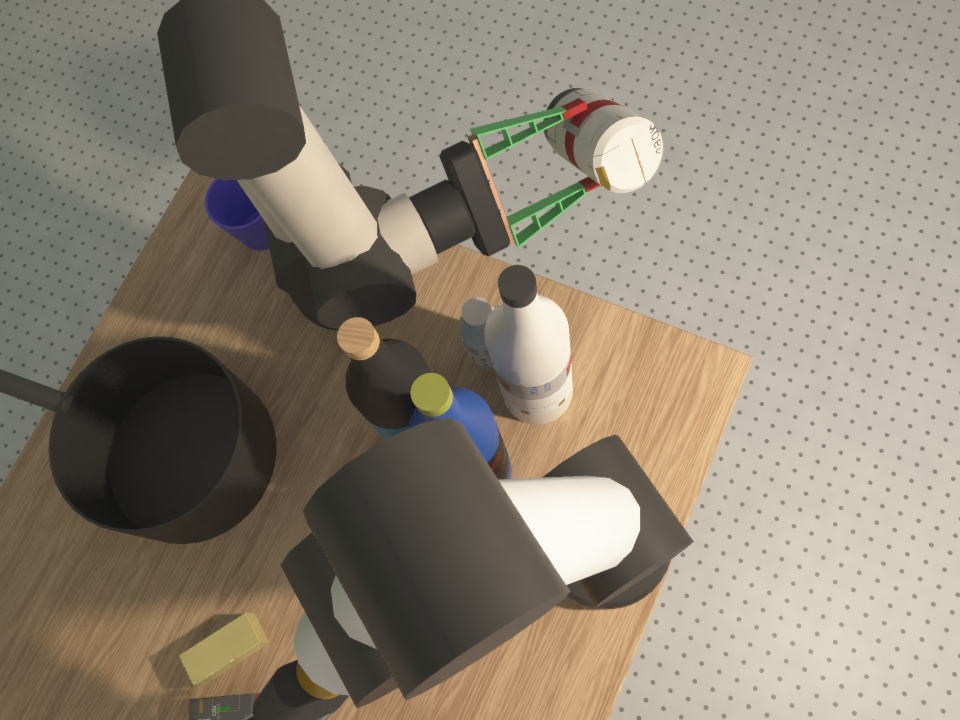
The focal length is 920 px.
Who's farther from the camera here, the jar at (606, 141) or the pot at (157, 441)?
(A) the jar (B) the pot
Answer: (B) the pot
What distance separates the bottle at (529, 349) from the camera?
(A) 46.5 centimeters (B) 27.2 centimeters (C) 79.3 centimeters (D) 15.9 centimeters
Answer: (C) 79.3 centimeters
I'd like to know the distance between the jar at (606, 141) and the pot at (157, 441).
(A) 37.6 centimeters (B) 58.7 centimeters (C) 24.1 centimeters
Answer: (B) 58.7 centimeters
Report the depth value at the block at (223, 649).
(A) 343.6 centimeters (B) 92.7 centimeters (C) 178.4 centimeters
Answer: (B) 92.7 centimeters
What's the straight distance from the block at (223, 649) over to the bottle at (529, 349)?
(A) 195.9 centimeters (B) 44.4 centimeters (C) 411.5 centimeters (D) 93.3 centimeters
Answer: (B) 44.4 centimeters
Distance from the point at (553, 322) to the point at (91, 314)?
(A) 38.4 centimeters (B) 130.5 centimeters (C) 70.8 centimeters (D) 20.8 centimeters
Answer: (B) 130.5 centimeters
